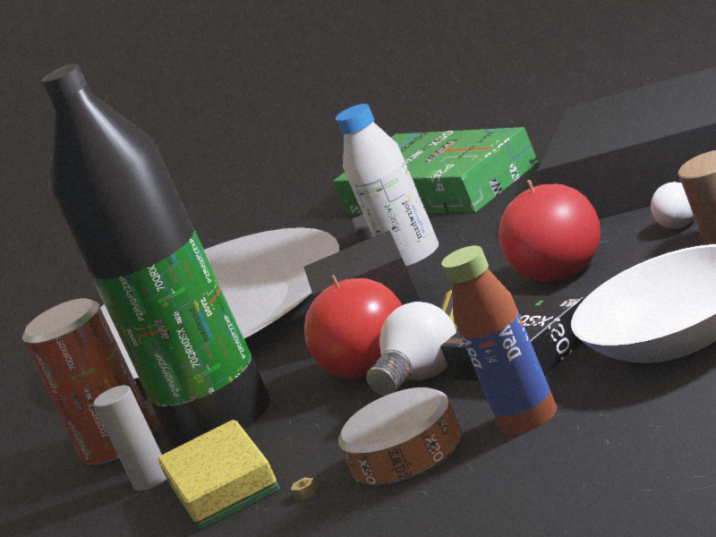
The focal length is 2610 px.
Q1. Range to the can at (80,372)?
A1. It's 2.05 m away.

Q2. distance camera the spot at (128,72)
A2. About 3.18 m.

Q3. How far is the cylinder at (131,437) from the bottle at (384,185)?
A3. About 0.35 m apart.

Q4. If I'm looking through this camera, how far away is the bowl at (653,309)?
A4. Roughly 1.92 m.

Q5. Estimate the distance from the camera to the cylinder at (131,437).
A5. Around 1.99 m.

